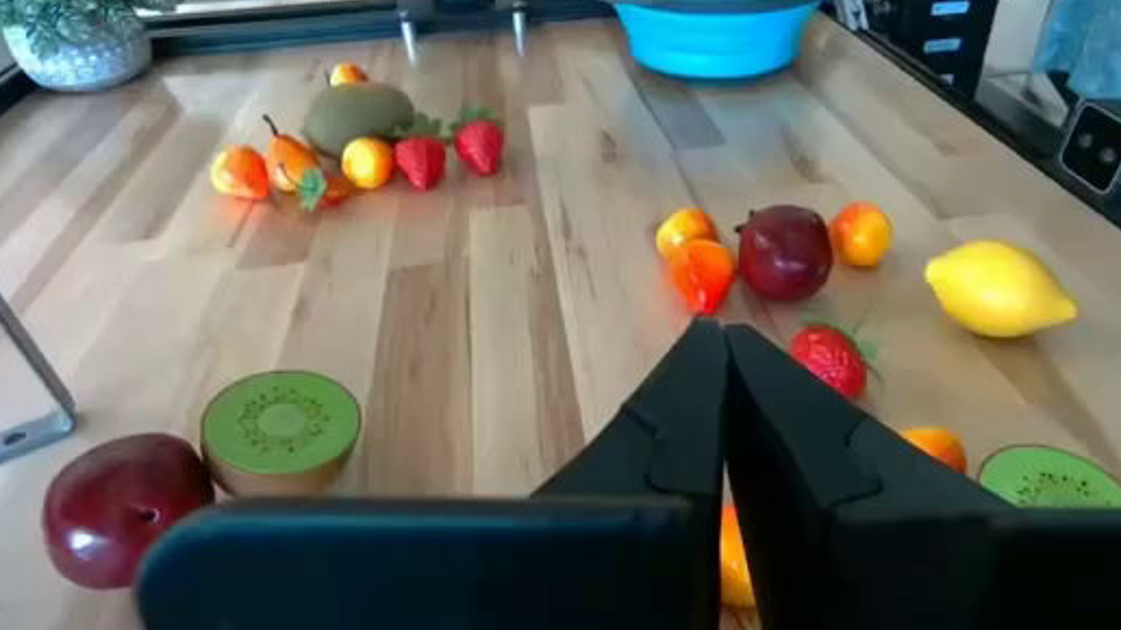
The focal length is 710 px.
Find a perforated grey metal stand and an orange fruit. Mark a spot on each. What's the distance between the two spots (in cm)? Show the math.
Perforated grey metal stand: at (31, 435), depth ≈ 29.1 cm
Orange fruit: at (861, 229), depth ≈ 36.5 cm
Offset in the image plane ≈ 37.9 cm
Depth offset = 36.5 − 29.1 = 7.4 cm
Total distance = √(offset in the image plane² + depth offset²) = √(37.9² + 7.4²) = 38.6 cm
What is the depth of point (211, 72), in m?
0.64
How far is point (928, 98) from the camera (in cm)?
55.4
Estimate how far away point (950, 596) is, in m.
0.04
